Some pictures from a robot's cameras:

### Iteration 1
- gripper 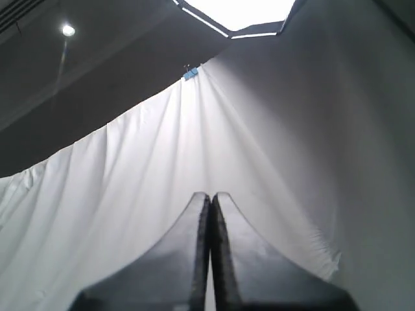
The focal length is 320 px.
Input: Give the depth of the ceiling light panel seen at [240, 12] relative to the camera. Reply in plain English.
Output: The range from the camera to the ceiling light panel seen at [240, 12] is 74.4 centimetres.
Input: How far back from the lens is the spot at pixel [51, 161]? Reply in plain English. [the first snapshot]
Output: The photo places the spot at pixel [51, 161] at a depth of 105.6 centimetres.

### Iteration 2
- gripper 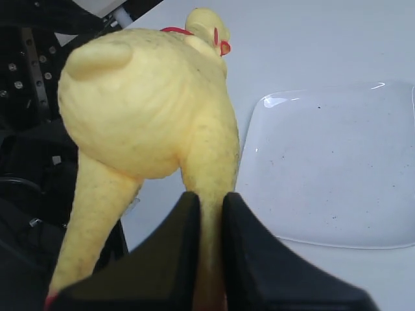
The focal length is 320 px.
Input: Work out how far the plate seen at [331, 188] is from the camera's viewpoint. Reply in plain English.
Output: In camera coordinates, the plate seen at [331, 188] has a depth of 42.0 centimetres.
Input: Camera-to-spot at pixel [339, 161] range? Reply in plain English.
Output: The spot at pixel [339, 161] lies at roughly 43.5 centimetres from the camera.
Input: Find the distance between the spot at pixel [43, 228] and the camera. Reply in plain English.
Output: Relative to the camera, the spot at pixel [43, 228] sits at a depth of 57.4 centimetres.
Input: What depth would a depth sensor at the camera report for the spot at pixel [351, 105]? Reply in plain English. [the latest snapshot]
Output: Relative to the camera, the spot at pixel [351, 105] sits at a depth of 47.3 centimetres.
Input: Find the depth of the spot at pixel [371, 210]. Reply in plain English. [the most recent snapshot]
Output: The z-distance from the camera to the spot at pixel [371, 210] is 38.5 centimetres.
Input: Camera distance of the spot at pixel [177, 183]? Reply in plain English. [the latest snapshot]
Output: Looking through the camera, the spot at pixel [177, 183] is about 53.5 centimetres away.
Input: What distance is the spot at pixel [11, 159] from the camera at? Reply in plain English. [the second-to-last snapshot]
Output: The z-distance from the camera to the spot at pixel [11, 159] is 222.8 centimetres.
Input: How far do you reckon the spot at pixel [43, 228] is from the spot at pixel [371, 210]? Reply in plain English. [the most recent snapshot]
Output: The segment joining the spot at pixel [43, 228] and the spot at pixel [371, 210] has a length of 52.9 centimetres.
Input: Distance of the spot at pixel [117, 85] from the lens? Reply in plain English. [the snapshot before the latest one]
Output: From where the picture was taken, the spot at pixel [117, 85] is about 218.4 centimetres away.
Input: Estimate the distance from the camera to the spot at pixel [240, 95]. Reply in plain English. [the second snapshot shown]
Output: The spot at pixel [240, 95] lies at roughly 58.1 centimetres from the camera.
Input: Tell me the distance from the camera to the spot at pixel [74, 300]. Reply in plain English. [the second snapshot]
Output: Measured from the camera, the spot at pixel [74, 300] is 5.3 centimetres away.
